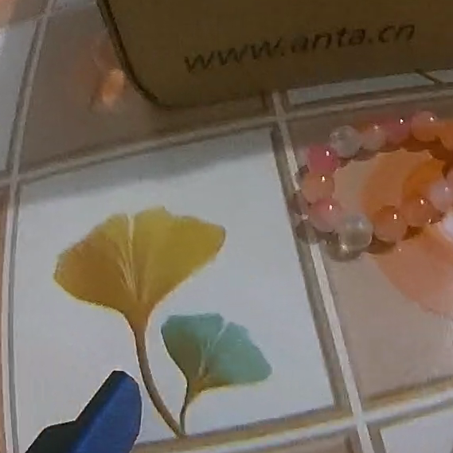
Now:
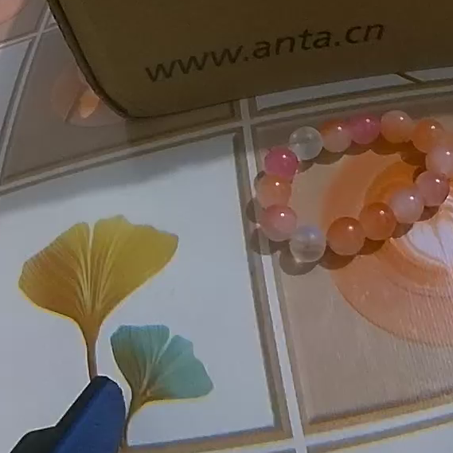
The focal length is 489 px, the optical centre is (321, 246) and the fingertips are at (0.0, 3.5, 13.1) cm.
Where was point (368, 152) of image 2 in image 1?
[400, 149]
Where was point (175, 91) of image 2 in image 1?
[209, 82]
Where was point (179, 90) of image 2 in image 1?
[214, 81]
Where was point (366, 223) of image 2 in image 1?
[407, 212]
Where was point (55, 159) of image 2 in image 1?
[80, 148]
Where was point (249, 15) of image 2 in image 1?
[292, 10]
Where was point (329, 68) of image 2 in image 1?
[357, 66]
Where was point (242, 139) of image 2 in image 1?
[279, 134]
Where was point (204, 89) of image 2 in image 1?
[237, 81]
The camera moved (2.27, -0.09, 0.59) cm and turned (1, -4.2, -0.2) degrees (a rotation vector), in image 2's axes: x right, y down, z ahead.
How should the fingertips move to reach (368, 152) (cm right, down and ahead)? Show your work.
Match in image 1: (400, 149)
Lens distortion: small
Without the rotation = (400, 149) rotated by (-1, 4.2, 0.2) degrees = (437, 157)
Shift in x = 437 - 368 = 69 px
Pixels from centre = 437 - 321 = 116 px
Depth = (focal length * move right - pixels from centre * move ahead) / shift = (489 * 2.27 - 116 * 0.59) / 69 = (1110.03 - 68.44) / 69 = 1041.59 / 69 = 15.1 cm
Right of the camera = (x - centre x) * depth / focal length = (368 - 321) * 15.1 / 489 = 1.5 cm
Down from the camera = (y - centre y) * depth / focal length = (152 - 246) * 15.1 / 489 = -2.9 cm
From the fingertips = (right, down, depth) - fingertips = (1.5, -2.9, 15.1) - (0.0, 3.5, 13.1) = (1.5, -6.4, 2.0) cm
Would closing now pinch that exact spot? no
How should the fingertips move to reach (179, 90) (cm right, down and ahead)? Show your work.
Match in image 1: (214, 81)
Lens distortion: large, but it mostly cancels out here
Without the rotation = (214, 81) rotated by (-1, 4.2, 0.2) degrees = (252, 92)
Shift in x = 252 - 179 = 73 px
Pixels from centre = 252 - 321 = -69 px
Depth = (focal length * move right - pixels from centre * move ahead) / shift = (489 * 2.27 - (-69) * 0.59) / 73 = (1110.03 - (-40.71)) / 73 = 1150.74 / 73 = 15.8 cm
Right of the camera: about -4.9 cm
Down from the camera: about -5.4 cm
From the fingertips = (right, down, depth) - fingertips = (-4.9, -5.4, 15.8) - (0.0, 3.5, 13.1) = (-4.9, -8.9, 2.7) cm
Would closing now pinch that exact spot? no
